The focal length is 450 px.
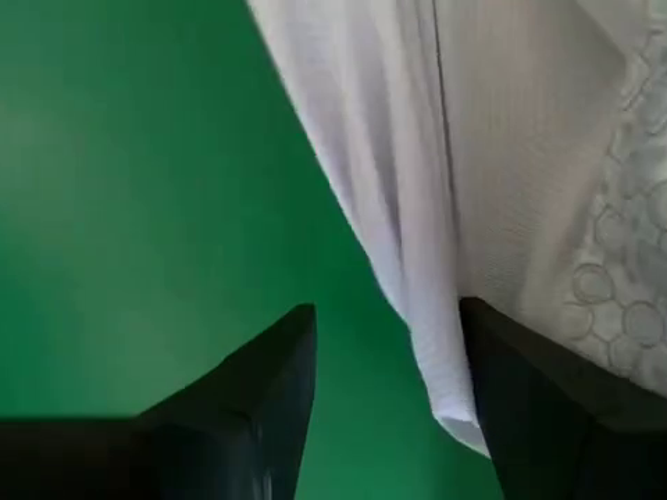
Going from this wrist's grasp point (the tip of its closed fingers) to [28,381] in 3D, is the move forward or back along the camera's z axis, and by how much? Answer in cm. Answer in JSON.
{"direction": "forward", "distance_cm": 3.3}

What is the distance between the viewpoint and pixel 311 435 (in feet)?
0.40

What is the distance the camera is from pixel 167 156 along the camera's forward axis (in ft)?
0.38

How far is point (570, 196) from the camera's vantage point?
0.09 meters

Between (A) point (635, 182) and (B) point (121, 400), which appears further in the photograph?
(B) point (121, 400)

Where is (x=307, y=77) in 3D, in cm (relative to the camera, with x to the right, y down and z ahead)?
(-0.6, -4.0, 10.5)

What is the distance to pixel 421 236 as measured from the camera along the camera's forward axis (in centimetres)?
10.2

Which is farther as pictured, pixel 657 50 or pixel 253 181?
pixel 253 181

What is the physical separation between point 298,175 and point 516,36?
5.6cm

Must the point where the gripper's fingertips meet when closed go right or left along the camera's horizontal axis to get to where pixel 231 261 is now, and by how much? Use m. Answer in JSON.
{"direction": "left", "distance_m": 0.041}

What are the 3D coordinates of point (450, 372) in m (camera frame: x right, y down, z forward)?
(0.027, 0.028, 0.102)

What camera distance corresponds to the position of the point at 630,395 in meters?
0.06

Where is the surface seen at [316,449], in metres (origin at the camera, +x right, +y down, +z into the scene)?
(-0.005, 0.055, 0.123)

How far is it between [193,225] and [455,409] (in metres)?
0.08

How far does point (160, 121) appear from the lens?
11.5 cm

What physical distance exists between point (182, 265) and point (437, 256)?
66 mm

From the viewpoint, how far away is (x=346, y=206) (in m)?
0.11

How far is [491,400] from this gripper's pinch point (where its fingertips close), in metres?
0.03

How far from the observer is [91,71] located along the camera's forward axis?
117 mm

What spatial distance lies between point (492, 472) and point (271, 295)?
72mm

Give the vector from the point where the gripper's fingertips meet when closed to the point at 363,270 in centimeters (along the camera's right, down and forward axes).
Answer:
(-0.8, -1.4, 0.2)

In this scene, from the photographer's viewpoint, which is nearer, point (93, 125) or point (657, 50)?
point (657, 50)

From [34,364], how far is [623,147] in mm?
168

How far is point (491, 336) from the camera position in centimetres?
8.7
